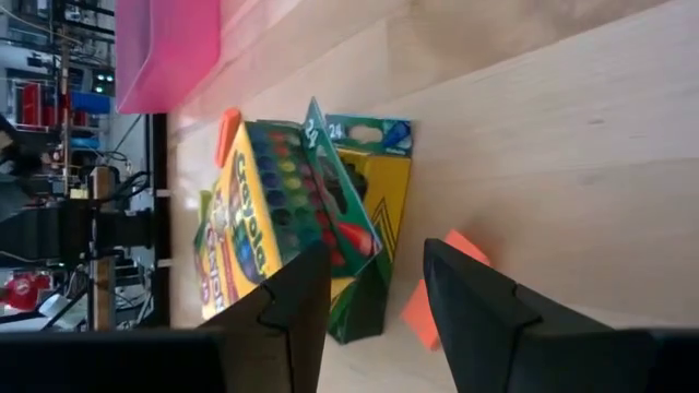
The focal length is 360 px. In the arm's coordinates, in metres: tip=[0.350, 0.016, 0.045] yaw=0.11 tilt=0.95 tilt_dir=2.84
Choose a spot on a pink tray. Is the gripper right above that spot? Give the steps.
Pink tray: pixel (168, 28)
Where the gripper would land: (485, 237)
Gap right in the image ≈ -0.294 m
Gap up in the image ≈ 0.168 m
Image right, in the arm's axes = (cos(yaw), sin(yaw)) = (cos(0.11), sin(0.11)) = (0.994, 0.110)
Image up, in the arm's axes = (-sin(yaw), cos(yaw)) = (-0.110, 0.994)
Move = gap right × image right + gap up × image up = -0.294 × (0.994, 0.110) + 0.168 × (-0.110, 0.994) = (-0.311, 0.135) m
Goal = tip + move = (0.350, 0.016) + (-0.311, 0.135) = (0.039, 0.151) m
Distance to move = √((-0.311)² + 0.135²) = 0.339 m
Lined up (within 0.02 m)? 0.339 ≥ 0.02, so no
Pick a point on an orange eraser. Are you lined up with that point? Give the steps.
Orange eraser: pixel (224, 134)
Where the gripper would land: (485, 237)
Gap right in the image ≈ -0.259 m
Gap up in the image ≈ 0.068 m
Image right, in the arm's axes = (cos(yaw), sin(yaw)) = (cos(0.11), sin(0.11)) = (0.994, 0.110)
Image up, in the arm's axes = (-sin(yaw), cos(yaw)) = (-0.110, 0.994)
Move = gap right × image right + gap up × image up = -0.259 × (0.994, 0.110) + 0.068 × (-0.110, 0.994) = (-0.265, 0.039) m
Goal = tip + move = (0.350, 0.016) + (-0.265, 0.039) = (0.085, 0.055) m
Distance to move = √((-0.265)² + 0.039²) = 0.268 m
Lined up (within 0.02 m)? 0.268 ≥ 0.02, so no
